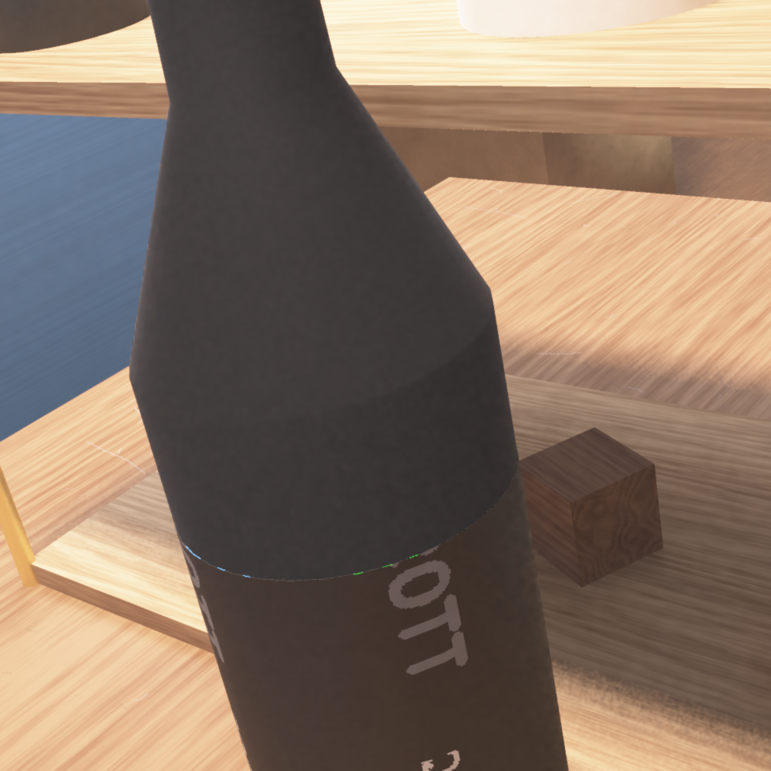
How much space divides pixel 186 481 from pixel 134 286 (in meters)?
0.61

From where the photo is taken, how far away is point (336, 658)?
255mm

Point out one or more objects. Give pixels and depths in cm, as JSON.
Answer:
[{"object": "cube", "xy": [591, 506], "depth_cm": 44.5}]

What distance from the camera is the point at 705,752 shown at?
37.6 cm

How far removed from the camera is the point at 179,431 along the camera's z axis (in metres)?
0.24

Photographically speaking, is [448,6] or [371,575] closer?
[371,575]

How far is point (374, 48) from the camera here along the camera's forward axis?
335 millimetres

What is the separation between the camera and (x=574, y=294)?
0.70 metres

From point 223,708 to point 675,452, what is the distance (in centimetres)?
20.9

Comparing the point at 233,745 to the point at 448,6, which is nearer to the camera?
the point at 448,6

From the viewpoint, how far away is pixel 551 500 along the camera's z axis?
45.3 centimetres

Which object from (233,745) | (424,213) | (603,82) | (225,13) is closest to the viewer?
(225,13)

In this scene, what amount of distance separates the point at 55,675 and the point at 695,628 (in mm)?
238

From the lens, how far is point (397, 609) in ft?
0.82

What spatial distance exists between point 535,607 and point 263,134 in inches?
4.78

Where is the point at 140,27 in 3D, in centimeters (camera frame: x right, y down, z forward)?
(-8.3, -12.1, 43.2)

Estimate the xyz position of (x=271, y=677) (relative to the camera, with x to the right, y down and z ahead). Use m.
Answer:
(-0.023, 0.060, 0.263)

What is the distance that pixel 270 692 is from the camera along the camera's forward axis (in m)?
0.27
